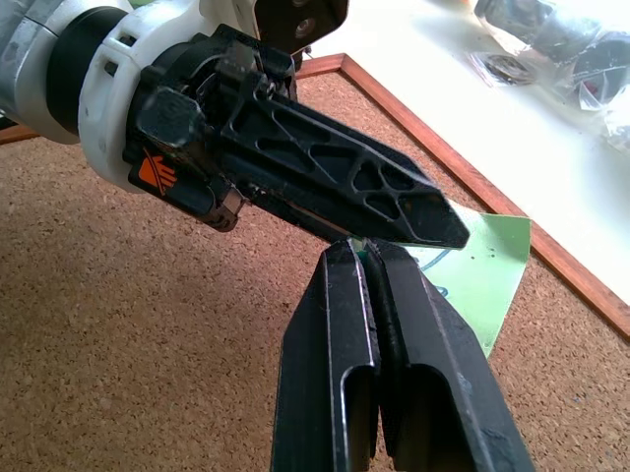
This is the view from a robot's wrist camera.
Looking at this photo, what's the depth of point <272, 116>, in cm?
approximately 10.9cm
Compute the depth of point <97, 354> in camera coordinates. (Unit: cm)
approximately 15.1cm
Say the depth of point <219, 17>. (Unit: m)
approximately 0.129m
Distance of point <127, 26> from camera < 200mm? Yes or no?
yes
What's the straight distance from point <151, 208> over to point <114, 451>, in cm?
approximately 11.1cm
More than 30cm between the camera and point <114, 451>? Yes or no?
no
